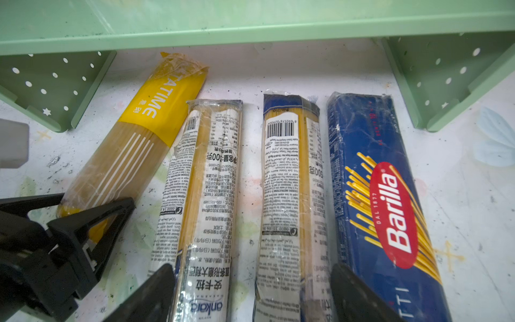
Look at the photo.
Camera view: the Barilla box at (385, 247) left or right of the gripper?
right
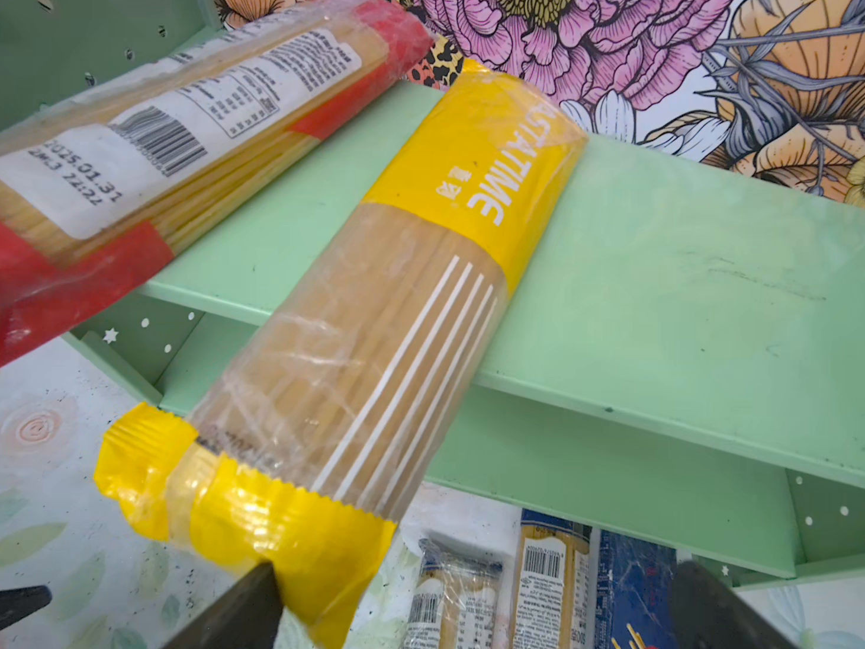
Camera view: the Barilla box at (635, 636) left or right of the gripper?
right
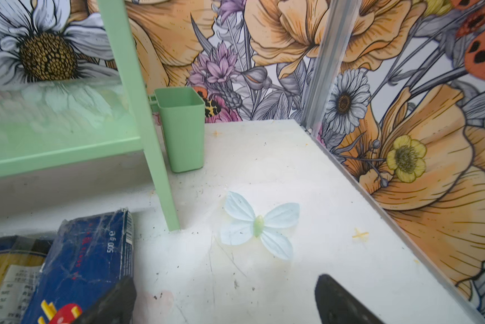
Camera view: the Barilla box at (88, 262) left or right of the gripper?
left
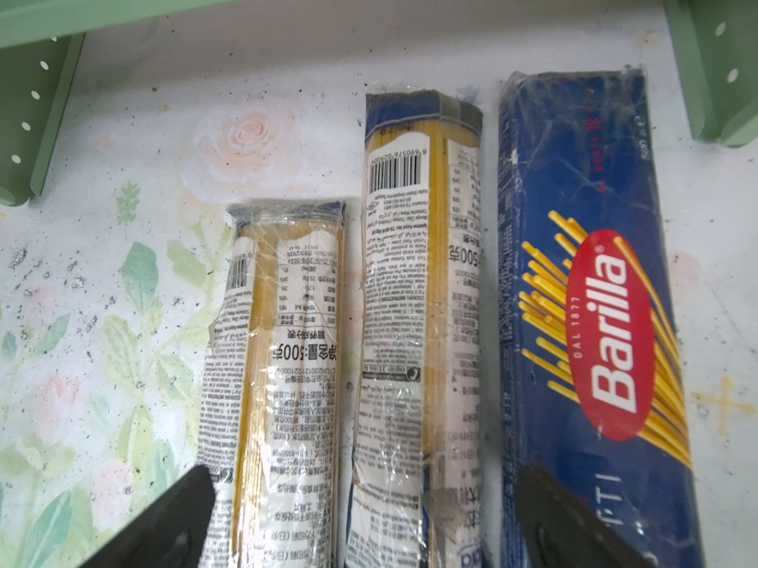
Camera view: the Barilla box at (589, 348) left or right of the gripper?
right
